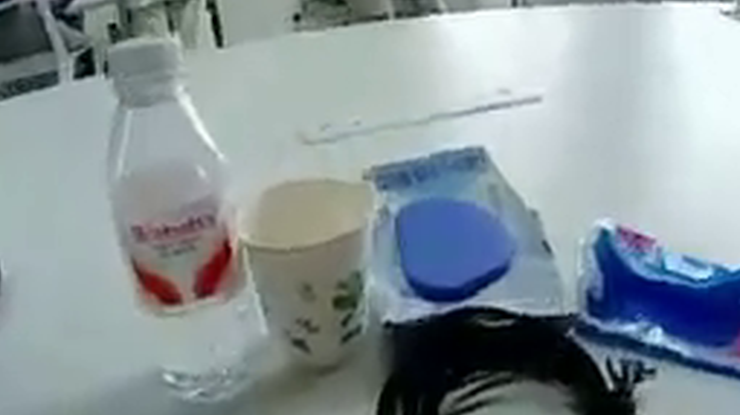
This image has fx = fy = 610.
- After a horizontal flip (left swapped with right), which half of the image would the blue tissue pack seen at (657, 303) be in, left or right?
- left
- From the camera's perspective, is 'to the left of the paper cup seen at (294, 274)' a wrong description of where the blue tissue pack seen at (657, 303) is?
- yes
